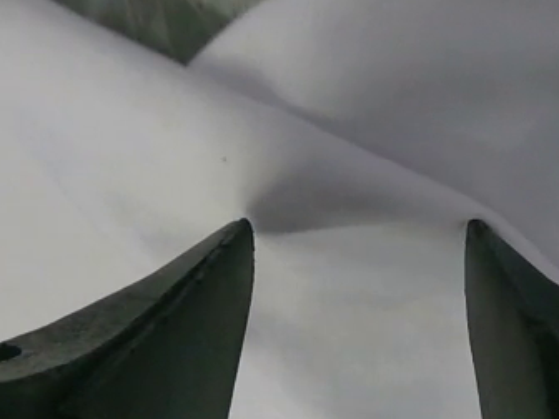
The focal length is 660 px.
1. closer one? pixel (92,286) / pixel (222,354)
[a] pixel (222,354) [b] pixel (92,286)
a
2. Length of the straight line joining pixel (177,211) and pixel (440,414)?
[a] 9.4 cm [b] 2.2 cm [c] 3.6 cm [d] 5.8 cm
a
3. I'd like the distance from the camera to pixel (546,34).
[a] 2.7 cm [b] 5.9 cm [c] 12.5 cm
c
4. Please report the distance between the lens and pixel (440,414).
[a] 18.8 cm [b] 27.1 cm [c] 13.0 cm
a
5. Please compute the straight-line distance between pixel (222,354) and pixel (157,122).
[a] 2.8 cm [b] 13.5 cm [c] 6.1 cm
c
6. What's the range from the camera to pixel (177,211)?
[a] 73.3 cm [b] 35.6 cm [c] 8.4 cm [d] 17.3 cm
d
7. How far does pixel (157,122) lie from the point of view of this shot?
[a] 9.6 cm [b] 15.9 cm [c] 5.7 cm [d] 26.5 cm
b
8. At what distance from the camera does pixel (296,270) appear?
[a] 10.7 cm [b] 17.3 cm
b
